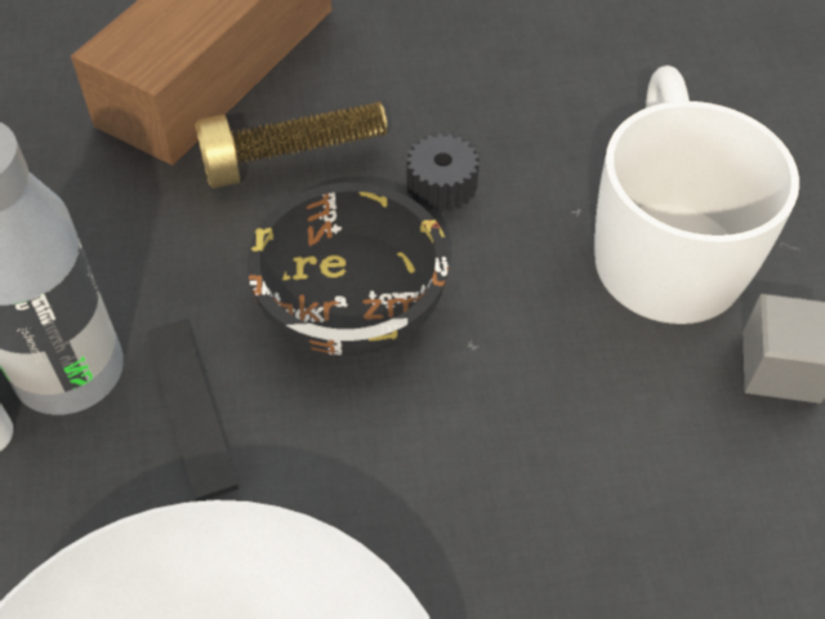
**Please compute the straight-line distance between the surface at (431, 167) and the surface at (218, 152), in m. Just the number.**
0.091

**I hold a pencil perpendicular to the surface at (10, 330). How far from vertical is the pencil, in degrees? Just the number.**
90

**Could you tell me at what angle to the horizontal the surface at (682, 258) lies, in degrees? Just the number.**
88

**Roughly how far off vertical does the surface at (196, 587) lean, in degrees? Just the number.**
44

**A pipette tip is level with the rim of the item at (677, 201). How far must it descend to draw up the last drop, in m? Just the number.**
0.055

